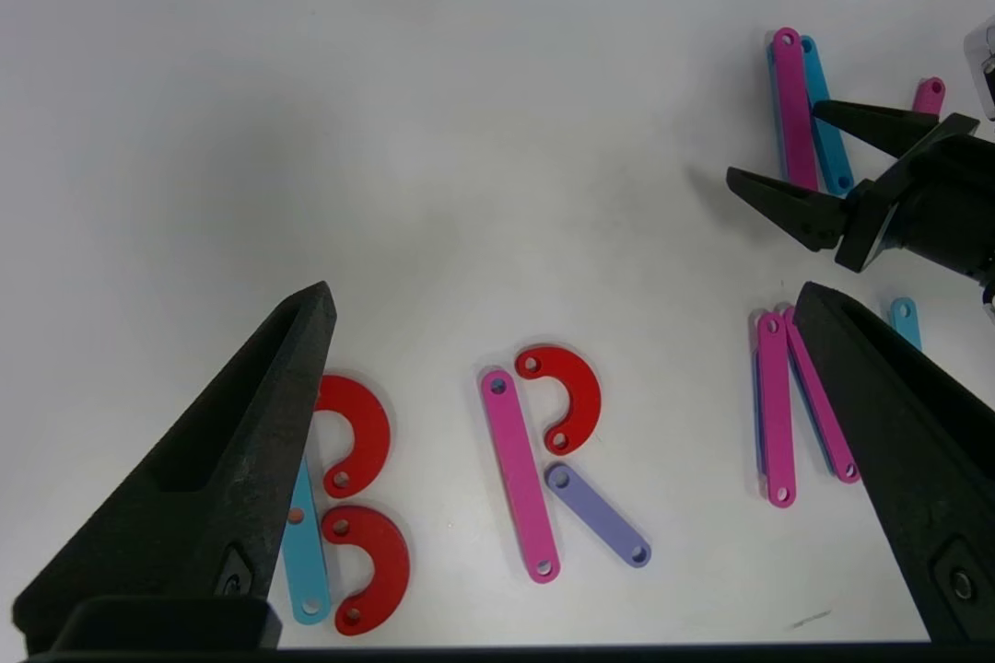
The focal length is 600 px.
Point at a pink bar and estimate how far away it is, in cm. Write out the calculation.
Pixel: (497, 388)
Edges: (493, 369), (547, 582)
Apparent size = sqrt((547 - 493)^2 + (582 - 369)^2) = 220 px
Actual size: about 13.3 cm
Distance from the camera = focal length * actual size / apparent size = 600 * 13.3 / 220 = 36.3 cm
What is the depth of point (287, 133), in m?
0.351
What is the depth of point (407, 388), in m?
0.356
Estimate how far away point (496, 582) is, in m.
0.361
